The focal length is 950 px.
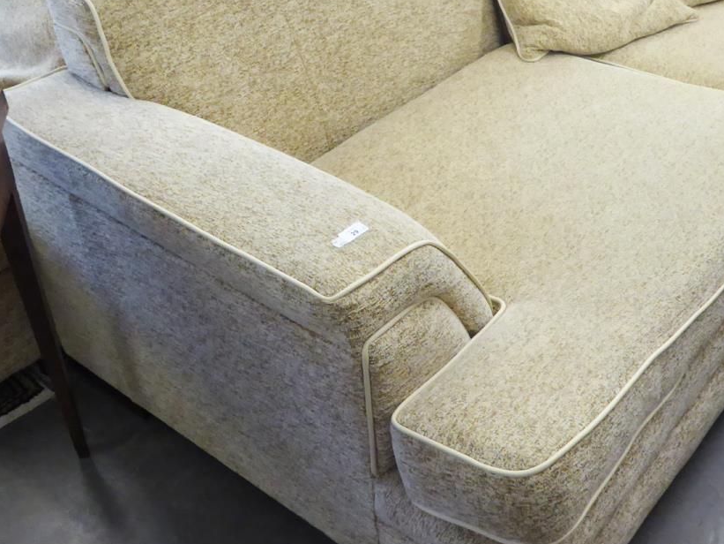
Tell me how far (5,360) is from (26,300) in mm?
315

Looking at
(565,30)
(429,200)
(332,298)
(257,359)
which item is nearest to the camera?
(332,298)

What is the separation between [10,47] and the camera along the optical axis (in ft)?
5.22

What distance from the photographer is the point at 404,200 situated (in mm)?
1494

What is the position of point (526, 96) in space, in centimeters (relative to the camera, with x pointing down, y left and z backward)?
(-33, -31, -177)

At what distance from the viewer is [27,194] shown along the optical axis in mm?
1482

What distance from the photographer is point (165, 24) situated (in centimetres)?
142

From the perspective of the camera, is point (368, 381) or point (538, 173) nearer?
point (368, 381)

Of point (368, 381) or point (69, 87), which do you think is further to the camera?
point (69, 87)

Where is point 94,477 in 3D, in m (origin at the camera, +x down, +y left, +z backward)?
(0.33, 0.43, -1.62)

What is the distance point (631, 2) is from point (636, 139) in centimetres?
56

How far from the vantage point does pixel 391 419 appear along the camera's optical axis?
1114 mm

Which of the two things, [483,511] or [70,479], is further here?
[70,479]

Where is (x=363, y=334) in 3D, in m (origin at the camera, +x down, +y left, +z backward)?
(0.07, 0.00, -1.07)

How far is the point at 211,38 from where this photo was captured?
1471 millimetres

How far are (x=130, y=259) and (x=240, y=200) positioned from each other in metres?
0.25

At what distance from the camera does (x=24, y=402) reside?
5.81 feet

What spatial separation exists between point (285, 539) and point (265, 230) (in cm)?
59

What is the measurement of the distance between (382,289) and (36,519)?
81cm

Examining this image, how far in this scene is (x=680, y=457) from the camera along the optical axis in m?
1.42

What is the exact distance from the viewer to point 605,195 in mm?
1456

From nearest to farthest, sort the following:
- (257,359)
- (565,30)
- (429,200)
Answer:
(257,359)
(429,200)
(565,30)

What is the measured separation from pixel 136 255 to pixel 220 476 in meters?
0.46
